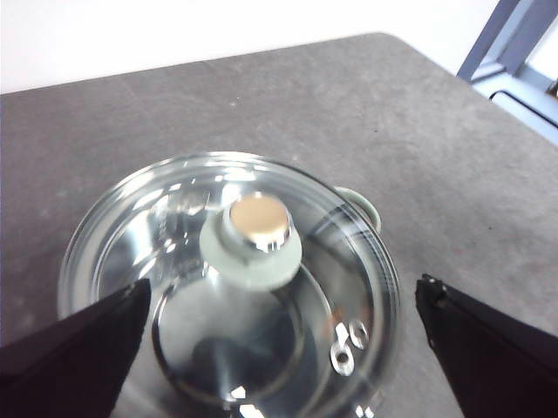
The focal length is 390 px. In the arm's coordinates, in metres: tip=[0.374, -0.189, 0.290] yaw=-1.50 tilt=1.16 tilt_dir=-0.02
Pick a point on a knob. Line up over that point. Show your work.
Knob: pixel (254, 236)
Where the gripper would land: below the image
Gap right in the image ≈ -0.004 m
Gap up in the image ≈ 0.091 m
Image right, in the arm's axes = (cos(yaw), sin(yaw)) = (cos(-1.50), sin(-1.50)) = (0.071, -0.997)
Image up, in the arm's axes = (-sin(yaw), cos(yaw)) = (0.997, 0.071)
Move = gap right × image right + gap up × image up = -0.004 × (0.071, -0.997) + 0.091 × (0.997, 0.071) = (0.090, 0.010) m
Goal = tip + move = (0.374, -0.189) + (0.090, 0.010) = (0.464, -0.179) m
Length of the move = √(0.090² + 0.010²) = 0.091 m
Already lined up (within 0.02 m)? 0.091 ≥ 0.02, so no
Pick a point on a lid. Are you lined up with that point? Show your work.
Lid: pixel (231, 279)
Where the gripper would land: below the image
Gap right in the image ≈ -0.014 m
Gap up in the image ≈ 0.076 m
Image right, in the arm's axes = (cos(yaw), sin(yaw)) = (cos(-1.50), sin(-1.50)) = (0.071, -0.997)
Image up, in the arm's axes = (-sin(yaw), cos(yaw)) = (0.997, 0.071)
Move = gap right × image right + gap up × image up = -0.014 × (0.071, -0.997) + 0.076 × (0.997, 0.071) = (0.075, 0.019) m
Goal = tip + move = (0.374, -0.189) + (0.075, 0.019) = (0.449, -0.170) m
Length of the move = √(0.075² + 0.019²) = 0.077 m
Lined up (within 0.02 m)? 0.077 ≥ 0.02, so no
